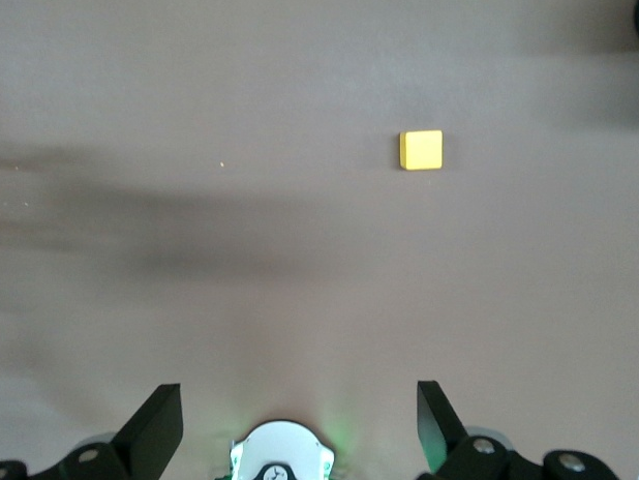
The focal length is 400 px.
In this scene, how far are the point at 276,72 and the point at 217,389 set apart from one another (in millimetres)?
536

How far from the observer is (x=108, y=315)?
2.221 feet

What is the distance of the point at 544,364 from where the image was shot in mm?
681

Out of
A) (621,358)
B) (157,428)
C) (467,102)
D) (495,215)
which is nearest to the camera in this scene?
(157,428)

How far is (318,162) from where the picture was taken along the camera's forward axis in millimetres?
601

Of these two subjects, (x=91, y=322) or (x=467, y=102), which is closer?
(x=467, y=102)

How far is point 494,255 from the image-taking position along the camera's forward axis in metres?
0.632

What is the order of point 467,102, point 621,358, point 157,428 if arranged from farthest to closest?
point 621,358
point 467,102
point 157,428

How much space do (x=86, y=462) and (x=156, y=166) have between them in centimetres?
56.8

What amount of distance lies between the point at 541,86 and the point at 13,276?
0.874 m

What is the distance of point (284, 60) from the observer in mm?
565

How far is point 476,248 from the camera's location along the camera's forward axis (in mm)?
630

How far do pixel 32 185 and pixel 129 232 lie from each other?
6.31 inches

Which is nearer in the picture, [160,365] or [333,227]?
[333,227]

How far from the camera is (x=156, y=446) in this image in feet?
0.420

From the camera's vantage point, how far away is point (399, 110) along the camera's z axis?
1.900ft

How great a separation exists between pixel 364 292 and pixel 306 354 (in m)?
0.151

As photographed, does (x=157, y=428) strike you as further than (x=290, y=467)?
No

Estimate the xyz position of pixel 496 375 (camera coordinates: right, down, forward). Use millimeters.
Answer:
(310, 236, 689)

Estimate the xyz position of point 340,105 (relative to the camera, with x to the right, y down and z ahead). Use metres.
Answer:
(0.031, -0.195, 0.579)

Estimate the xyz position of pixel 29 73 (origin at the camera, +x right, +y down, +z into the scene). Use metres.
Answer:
(-0.416, -0.238, 0.578)

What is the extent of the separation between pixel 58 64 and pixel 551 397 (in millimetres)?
957

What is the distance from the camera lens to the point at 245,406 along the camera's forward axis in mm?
718
